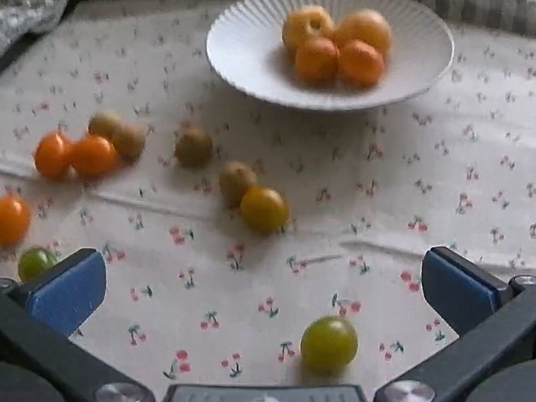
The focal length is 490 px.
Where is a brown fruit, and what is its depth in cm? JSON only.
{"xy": [236, 176], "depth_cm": 32.8}
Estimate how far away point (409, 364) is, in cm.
24.0
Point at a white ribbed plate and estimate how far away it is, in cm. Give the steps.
Position in the image: (247, 54)
Opposite edges: (208, 34), (451, 60)
Size in pixels = √((451 − 208)² + (60 − 34)²) = 244 px
True size ≈ 21.3 cm
Depth = focal length × true size / size in pixels = 490 × 21.3 / 244 = 42.8 cm
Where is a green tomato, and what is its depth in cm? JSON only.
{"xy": [331, 340], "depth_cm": 23.2}
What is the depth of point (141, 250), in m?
0.310
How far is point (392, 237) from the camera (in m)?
0.306
